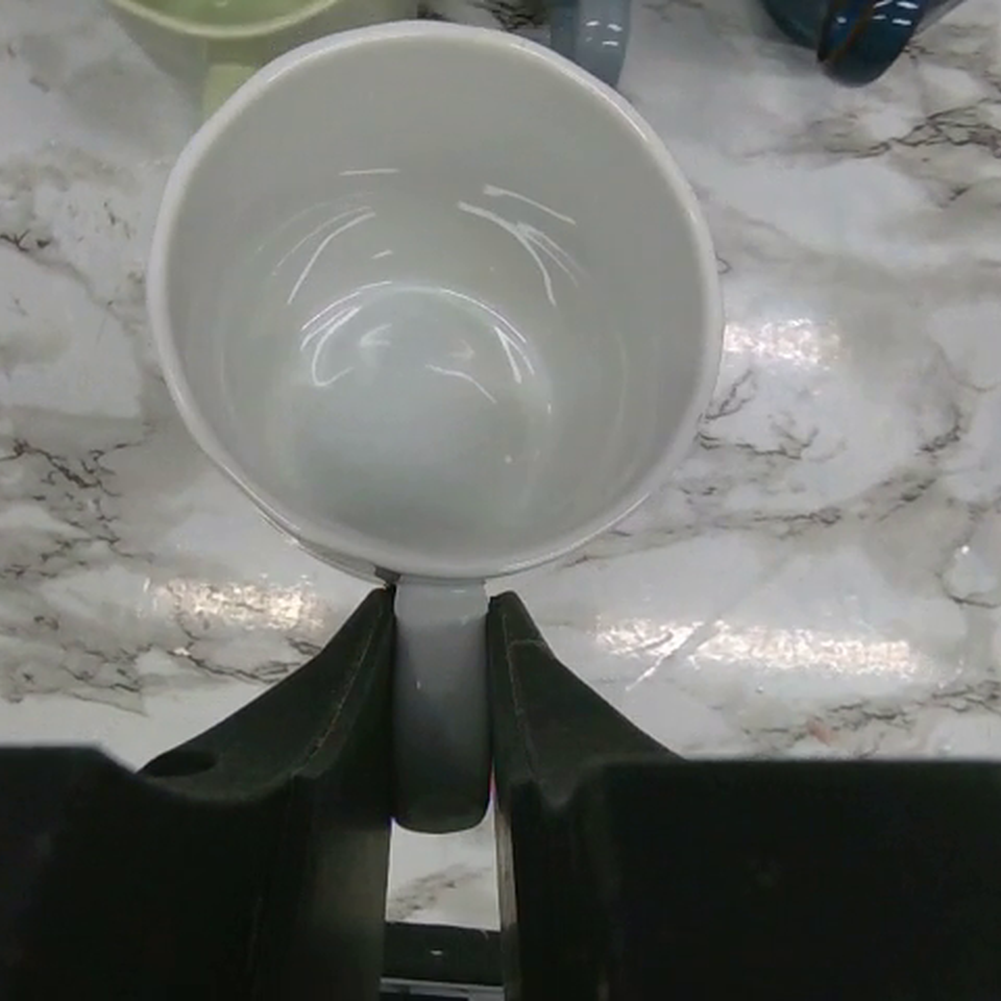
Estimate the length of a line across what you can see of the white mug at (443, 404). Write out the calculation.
Physical span ≈ 8.1 cm
Edge pixels: (257, 504), (713, 260)
Span in the image = sqrt((713 - 257)^2 + (504 - 260)^2) = 517 px
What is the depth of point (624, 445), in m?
0.147
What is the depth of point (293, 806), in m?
0.062
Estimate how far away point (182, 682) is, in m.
0.282
